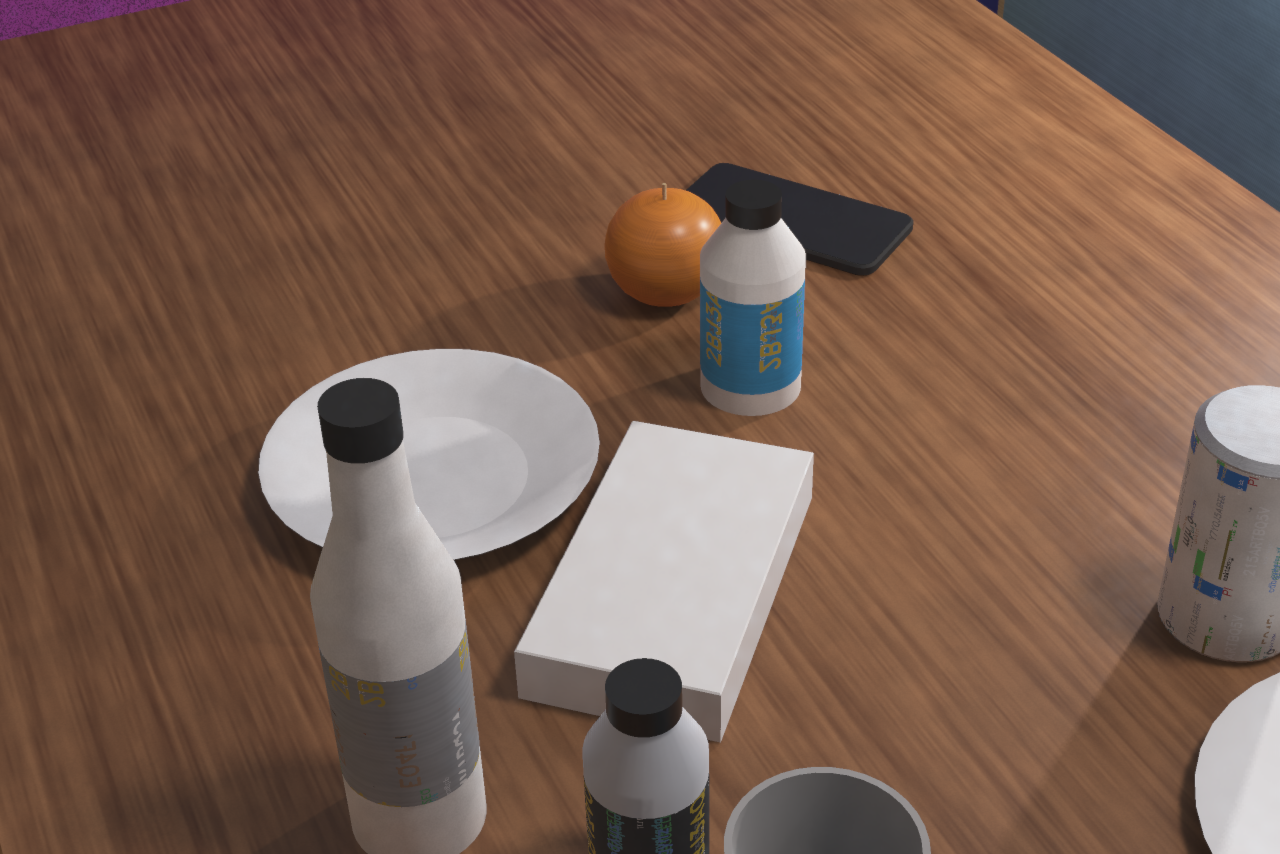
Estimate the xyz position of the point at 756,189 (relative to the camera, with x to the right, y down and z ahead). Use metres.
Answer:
(0.062, -0.127, 0.997)

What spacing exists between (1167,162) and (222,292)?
0.629 metres

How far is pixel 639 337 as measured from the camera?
1112 millimetres

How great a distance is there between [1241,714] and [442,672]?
1.205ft

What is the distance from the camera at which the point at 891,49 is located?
1394mm

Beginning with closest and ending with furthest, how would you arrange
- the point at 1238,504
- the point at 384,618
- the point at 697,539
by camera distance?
the point at 384,618 < the point at 1238,504 < the point at 697,539

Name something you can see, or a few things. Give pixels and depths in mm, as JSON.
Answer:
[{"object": "phone", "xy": [819, 219], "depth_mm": 1195}]

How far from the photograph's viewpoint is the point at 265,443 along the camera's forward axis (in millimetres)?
1004

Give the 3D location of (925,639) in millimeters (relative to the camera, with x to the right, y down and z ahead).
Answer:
(139, 103, 908)

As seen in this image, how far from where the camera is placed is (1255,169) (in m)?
1.608

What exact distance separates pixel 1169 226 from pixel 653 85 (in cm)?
38.7

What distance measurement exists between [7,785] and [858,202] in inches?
25.21

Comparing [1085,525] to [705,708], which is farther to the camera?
[1085,525]

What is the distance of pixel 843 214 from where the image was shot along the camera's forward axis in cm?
119.9

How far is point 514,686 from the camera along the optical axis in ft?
2.920

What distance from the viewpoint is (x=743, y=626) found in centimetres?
87.2

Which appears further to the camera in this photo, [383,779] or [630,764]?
[383,779]

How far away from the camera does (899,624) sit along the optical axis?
91.7 centimetres
